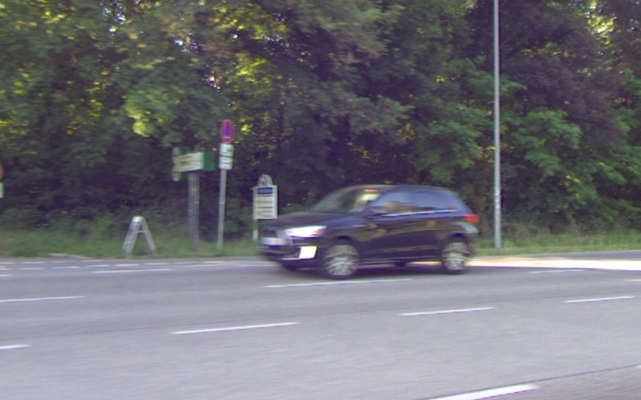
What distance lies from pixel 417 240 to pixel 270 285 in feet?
12.9

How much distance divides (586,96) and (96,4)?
17398 mm

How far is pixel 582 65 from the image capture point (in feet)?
99.8

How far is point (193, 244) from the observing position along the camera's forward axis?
2104 cm

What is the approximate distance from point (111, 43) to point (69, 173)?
5236mm

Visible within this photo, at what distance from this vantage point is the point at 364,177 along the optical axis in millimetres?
28024

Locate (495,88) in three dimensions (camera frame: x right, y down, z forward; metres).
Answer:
(5.60, -3.49, 25.79)

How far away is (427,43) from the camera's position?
23.4 m

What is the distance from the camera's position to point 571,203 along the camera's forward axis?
102 ft

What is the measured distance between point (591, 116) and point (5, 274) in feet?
72.6

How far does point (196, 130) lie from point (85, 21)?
13.3 ft

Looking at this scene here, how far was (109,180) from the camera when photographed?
2574cm

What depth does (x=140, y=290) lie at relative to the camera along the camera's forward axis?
10683 mm

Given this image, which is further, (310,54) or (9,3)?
(310,54)

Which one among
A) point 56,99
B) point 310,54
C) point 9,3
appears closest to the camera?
point 9,3

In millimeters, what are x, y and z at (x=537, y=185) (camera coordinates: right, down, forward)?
(7975, -513, 29760)

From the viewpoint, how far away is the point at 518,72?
26.7 m

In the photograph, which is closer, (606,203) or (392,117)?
(392,117)

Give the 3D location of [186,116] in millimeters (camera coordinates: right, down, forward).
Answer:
(-4216, -2502, 23878)

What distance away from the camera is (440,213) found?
14.8 meters

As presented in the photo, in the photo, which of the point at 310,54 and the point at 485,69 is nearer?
the point at 310,54

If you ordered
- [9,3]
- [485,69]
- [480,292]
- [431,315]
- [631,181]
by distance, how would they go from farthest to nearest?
1. [631,181]
2. [485,69]
3. [9,3]
4. [480,292]
5. [431,315]

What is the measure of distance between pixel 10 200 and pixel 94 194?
2.69m
